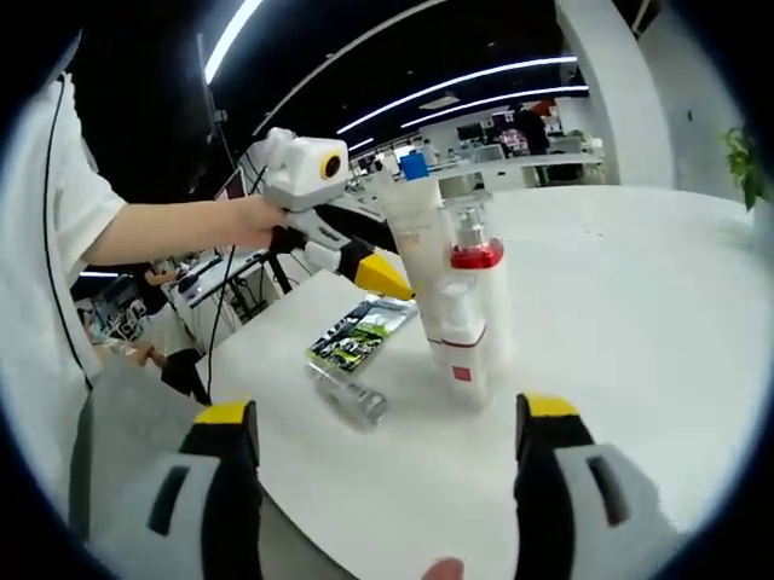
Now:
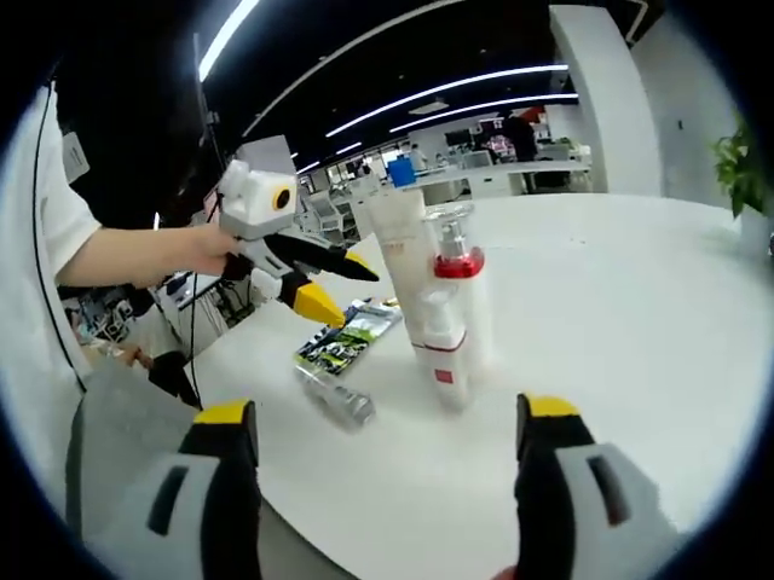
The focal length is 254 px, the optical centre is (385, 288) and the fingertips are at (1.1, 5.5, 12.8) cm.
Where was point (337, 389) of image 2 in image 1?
[349, 386]
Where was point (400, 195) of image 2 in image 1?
[414, 182]
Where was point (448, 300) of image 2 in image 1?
[466, 292]
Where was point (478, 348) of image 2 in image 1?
[497, 343]
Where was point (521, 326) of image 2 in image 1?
[540, 320]
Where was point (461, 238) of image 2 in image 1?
[479, 226]
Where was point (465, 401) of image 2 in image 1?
[483, 400]
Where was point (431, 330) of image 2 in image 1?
[449, 325]
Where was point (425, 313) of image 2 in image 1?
[442, 306]
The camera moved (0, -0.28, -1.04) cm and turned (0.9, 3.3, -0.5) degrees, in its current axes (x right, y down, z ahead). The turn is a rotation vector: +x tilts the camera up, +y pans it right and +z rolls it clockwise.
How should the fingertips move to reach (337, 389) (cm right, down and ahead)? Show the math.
Match in image 1: (349, 386)
Lens distortion: small
Corrected for the turn = (349, 386) rotated by (-0.9, -3.3, 0.5) degrees = (333, 391)
Shift in x = 333 - 337 = -4 px, too small to triangulate
Estimated depth ~ 24.2 cm
Right of the camera ~ -4.9 cm
Down from the camera ~ 10.3 cm
Offset = (right, down, depth) - fingertips = (-4.9, 10.3, 24.2) - (1.1, 5.5, 12.8) = (-6.0, 4.8, 11.4) cm
If I closed now, would that point be between the fingertips? no
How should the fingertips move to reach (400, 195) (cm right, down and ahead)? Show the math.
Match in image 1: (414, 182)
Lens distortion: small
Corrected for the turn = (414, 182) rotated by (-0.9, -3.3, 0.5) degrees = (400, 187)
Shift in y = 187 - 195 = -8 px, too small to triangulate
Estimated depth ~ 19.4 cm
Right of the camera ~ 1.3 cm
Down from the camera ~ -7.5 cm
Offset = (right, down, depth) - fingertips = (1.3, -7.5, 19.4) - (1.1, 5.5, 12.8) = (0.2, -13.0, 6.6) cm
If I closed now, would that point be between the fingertips? no
